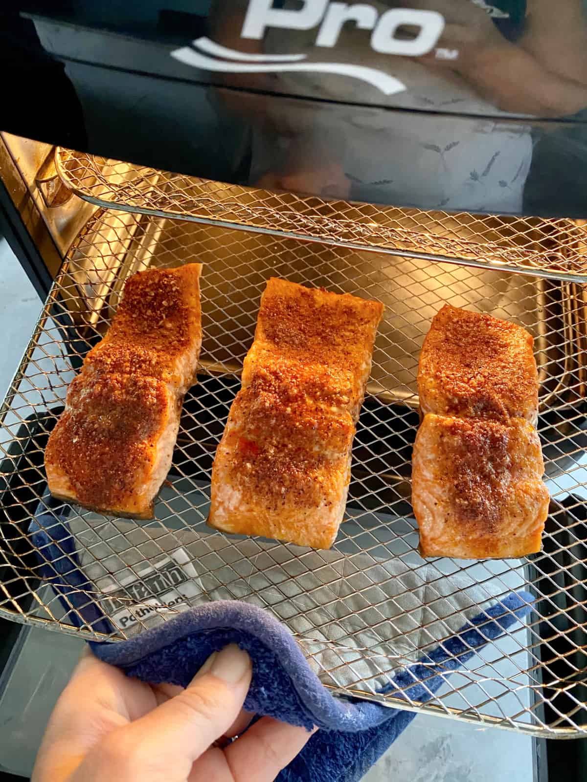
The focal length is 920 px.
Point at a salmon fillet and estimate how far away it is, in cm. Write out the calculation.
Pixel: (295, 417)
Opposite edges: (267, 536), (326, 293)
Size in the image = sqrt((326 - 267)**2 + (536 - 293)**2) = 250 px
Real size ~ 12.0 cm
Distance = focal length * real size / size in the image = 920 * 12.0 / 250 = 44.2 cm
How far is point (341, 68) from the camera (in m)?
0.30
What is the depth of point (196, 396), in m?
0.51
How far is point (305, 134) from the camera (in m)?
0.32
